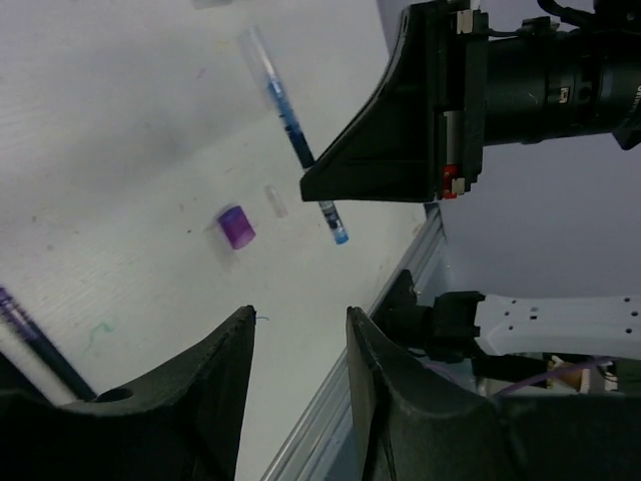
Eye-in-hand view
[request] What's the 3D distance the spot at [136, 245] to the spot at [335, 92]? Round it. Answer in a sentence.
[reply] The segment joining the spot at [136, 245] and the spot at [335, 92] has a length of 32 centimetres.
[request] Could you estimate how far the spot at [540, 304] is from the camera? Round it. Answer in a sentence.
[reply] The spot at [540, 304] sits 45 centimetres from the camera.
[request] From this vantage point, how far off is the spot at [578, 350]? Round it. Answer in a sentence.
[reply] From where the picture was taken, the spot at [578, 350] is about 42 centimetres away.
